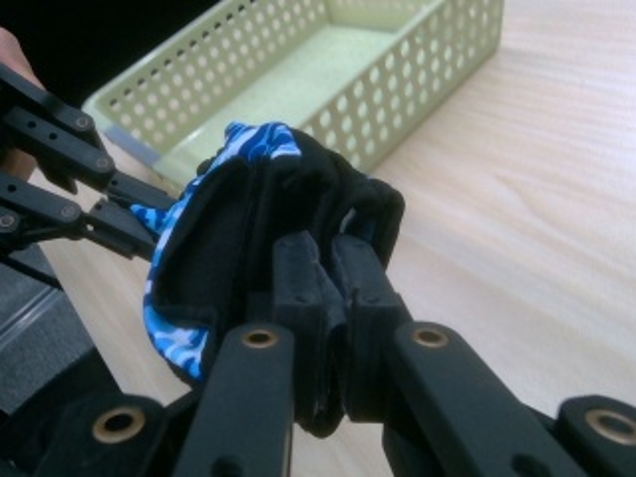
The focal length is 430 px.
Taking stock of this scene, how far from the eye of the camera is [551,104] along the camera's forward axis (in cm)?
31.3

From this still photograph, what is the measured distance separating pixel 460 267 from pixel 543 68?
7.42 inches

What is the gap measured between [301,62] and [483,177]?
246 mm

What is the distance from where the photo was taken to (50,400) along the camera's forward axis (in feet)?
1.519

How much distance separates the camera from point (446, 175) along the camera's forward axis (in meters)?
0.299

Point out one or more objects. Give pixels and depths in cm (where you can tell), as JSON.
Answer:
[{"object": "basket", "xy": [412, 60], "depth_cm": 28.8}, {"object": "glove", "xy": [235, 229]}, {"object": "table", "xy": [573, 217], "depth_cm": 25.4}]

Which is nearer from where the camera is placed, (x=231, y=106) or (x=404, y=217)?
(x=404, y=217)

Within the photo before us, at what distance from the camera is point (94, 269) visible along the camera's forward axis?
337 millimetres

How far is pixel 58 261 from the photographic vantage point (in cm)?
35.7

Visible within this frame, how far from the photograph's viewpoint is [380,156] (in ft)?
1.031

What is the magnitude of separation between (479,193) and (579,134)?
75mm

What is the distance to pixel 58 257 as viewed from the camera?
0.361 m

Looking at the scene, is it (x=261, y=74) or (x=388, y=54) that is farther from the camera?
(x=261, y=74)

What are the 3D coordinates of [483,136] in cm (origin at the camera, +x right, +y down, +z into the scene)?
(11.4, -7.1, 31.1)

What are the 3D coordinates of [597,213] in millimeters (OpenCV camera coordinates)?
(153, -14, 252)

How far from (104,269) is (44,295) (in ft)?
3.922

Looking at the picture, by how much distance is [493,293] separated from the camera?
9.42 inches

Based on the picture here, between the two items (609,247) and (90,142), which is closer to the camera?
(90,142)
